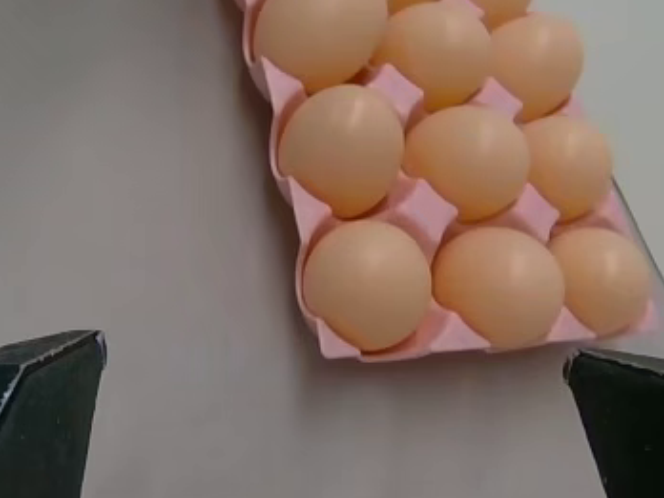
What's the distance from my viewpoint to point (237, 369)? Tell me briefly.
It's roughly 0.224 meters from the lens.
Find the depth of point (655, 401). Tell me briefly.
Roughly 0.083 meters.
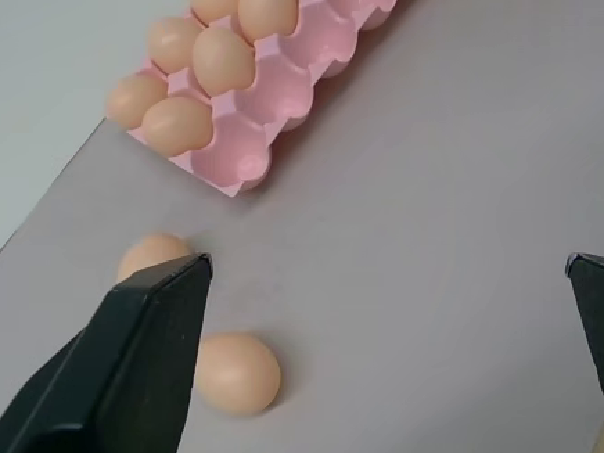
What's the distance from my viewpoint to point (251, 313)? Tell me briefly.
It's roughly 0.299 meters from the lens.
Find the depth of point (414, 369). Tell me briefly.
Roughly 0.252 meters.
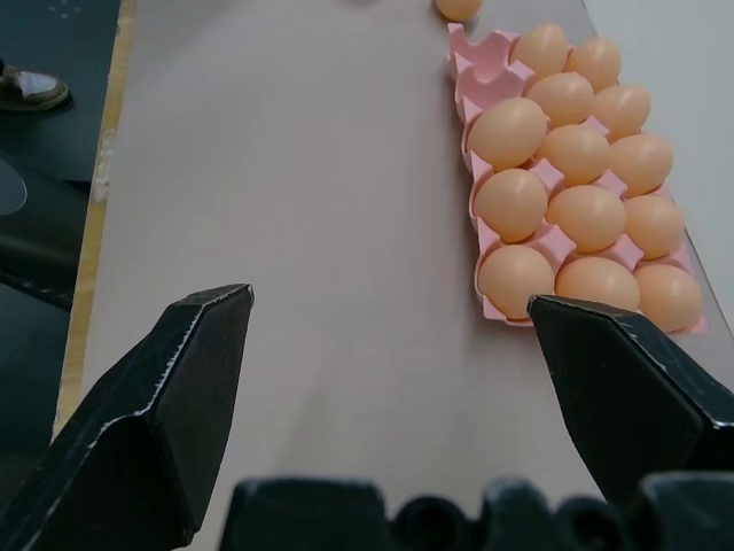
What's the distance from my viewpoint to point (155, 109)? Tell me briefly.
It's roughly 0.281 meters from the lens.
Find the depth of point (554, 194). Tell me briefly.
Roughly 0.275 meters.
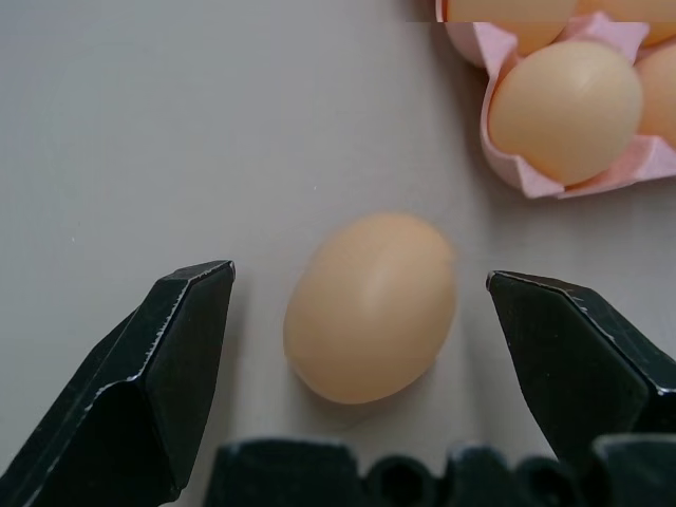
What's the distance from my viewpoint to point (493, 21)? Tell me briefly.
It's roughly 0.122 meters from the lens.
Find the depth of point (581, 153). Tell me briefly.
Roughly 0.110 meters.
